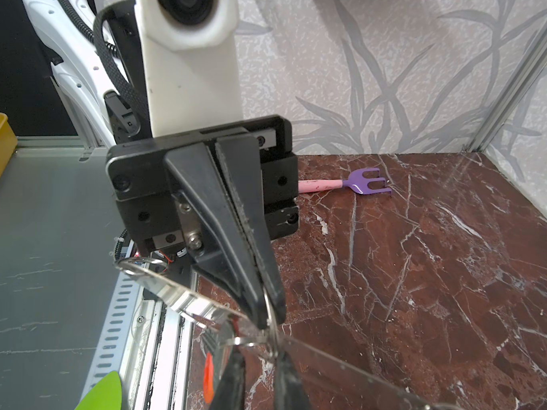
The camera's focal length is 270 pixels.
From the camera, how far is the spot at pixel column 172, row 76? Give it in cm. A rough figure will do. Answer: approximately 12 centimetres
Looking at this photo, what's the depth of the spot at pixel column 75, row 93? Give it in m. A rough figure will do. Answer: approximately 0.30 metres
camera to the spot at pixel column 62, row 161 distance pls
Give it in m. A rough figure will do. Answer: approximately 0.61 metres
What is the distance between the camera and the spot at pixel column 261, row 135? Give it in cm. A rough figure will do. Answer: approximately 16 centimetres
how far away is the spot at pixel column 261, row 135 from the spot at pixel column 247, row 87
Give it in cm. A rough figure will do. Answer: approximately 53 centimetres
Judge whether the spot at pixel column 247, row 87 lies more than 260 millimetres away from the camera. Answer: yes
